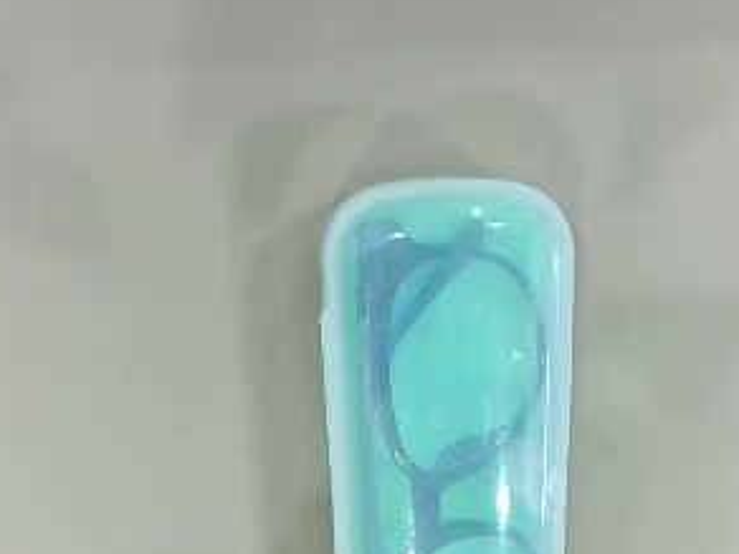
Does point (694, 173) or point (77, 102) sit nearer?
point (77, 102)

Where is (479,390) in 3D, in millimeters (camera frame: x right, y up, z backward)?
(27, -27, -220)

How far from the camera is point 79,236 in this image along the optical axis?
0.220m

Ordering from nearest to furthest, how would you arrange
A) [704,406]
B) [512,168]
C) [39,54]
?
[39,54]
[512,168]
[704,406]

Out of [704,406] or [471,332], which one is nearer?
[471,332]

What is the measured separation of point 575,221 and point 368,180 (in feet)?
0.185

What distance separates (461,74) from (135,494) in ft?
0.454

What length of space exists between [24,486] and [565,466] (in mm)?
148

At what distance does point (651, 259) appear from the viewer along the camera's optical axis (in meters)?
0.244

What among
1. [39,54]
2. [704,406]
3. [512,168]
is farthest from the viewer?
[704,406]

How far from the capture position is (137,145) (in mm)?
218

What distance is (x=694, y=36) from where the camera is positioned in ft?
0.771

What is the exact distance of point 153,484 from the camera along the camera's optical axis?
0.234 metres

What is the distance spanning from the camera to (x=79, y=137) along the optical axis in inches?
8.50

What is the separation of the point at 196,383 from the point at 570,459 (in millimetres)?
107

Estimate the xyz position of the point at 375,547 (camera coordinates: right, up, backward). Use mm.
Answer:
(1, -69, -227)

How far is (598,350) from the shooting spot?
0.247 metres

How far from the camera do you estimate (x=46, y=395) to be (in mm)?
226

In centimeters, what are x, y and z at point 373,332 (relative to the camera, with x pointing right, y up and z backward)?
(0.1, -1.3, -21.5)

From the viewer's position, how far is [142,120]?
0.218 m

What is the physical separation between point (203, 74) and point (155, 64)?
1.2cm

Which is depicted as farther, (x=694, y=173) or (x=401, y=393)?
(x=694, y=173)

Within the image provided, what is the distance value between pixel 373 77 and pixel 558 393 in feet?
0.308
